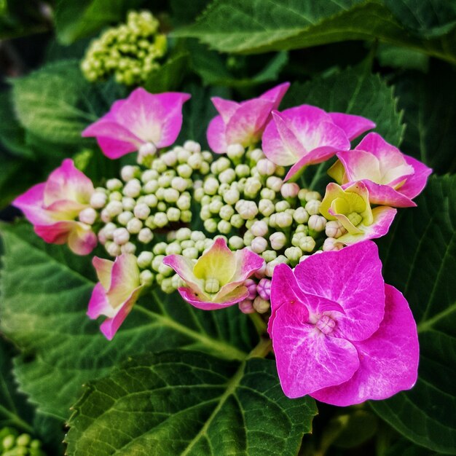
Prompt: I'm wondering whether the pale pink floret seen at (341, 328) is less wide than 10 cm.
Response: yes

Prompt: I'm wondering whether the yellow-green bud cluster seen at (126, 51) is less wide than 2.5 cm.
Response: no

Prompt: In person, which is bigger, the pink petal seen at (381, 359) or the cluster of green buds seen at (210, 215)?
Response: the cluster of green buds

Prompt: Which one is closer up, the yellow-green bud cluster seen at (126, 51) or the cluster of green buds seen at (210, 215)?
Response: the cluster of green buds

